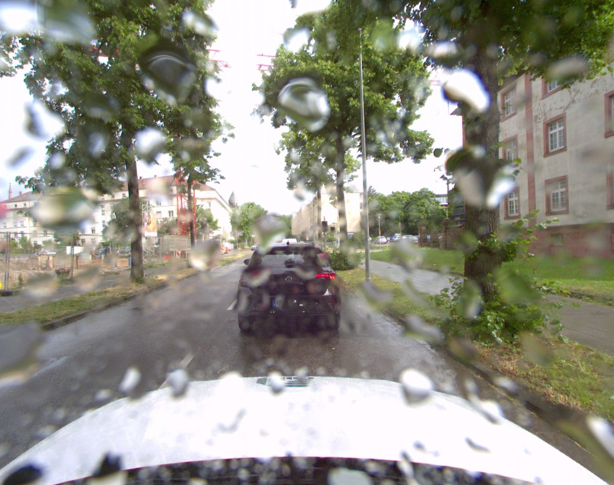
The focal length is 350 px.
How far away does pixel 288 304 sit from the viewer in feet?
17.9

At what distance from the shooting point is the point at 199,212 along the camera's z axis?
5568 centimetres

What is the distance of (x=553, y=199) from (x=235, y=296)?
21.9m

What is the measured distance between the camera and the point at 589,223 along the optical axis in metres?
18.6

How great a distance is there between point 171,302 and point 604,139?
2044 centimetres

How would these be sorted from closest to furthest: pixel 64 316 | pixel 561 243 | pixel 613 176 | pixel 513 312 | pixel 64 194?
pixel 513 312, pixel 64 316, pixel 64 194, pixel 613 176, pixel 561 243

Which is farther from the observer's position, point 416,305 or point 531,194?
point 531,194

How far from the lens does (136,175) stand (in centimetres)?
1291

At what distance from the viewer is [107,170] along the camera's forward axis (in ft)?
43.4

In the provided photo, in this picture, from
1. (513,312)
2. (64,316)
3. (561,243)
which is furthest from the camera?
(561,243)

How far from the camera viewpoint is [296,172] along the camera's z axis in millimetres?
30688

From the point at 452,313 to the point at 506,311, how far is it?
0.71m

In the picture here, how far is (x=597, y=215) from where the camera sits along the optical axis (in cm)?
1818

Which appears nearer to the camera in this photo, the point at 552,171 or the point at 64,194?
the point at 64,194

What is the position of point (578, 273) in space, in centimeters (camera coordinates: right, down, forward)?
(772, 90, 1080)

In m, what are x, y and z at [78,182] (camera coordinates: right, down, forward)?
(-7.70, -1.97, 11.16)

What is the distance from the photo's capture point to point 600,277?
9.95m

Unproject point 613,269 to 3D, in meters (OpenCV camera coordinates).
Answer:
(9.28, 0.81, 11.54)

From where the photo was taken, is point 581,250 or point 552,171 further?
point 552,171

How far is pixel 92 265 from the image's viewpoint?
5910cm

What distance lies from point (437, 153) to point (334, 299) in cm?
261

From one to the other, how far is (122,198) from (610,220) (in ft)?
208

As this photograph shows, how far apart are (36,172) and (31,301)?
4.07 meters
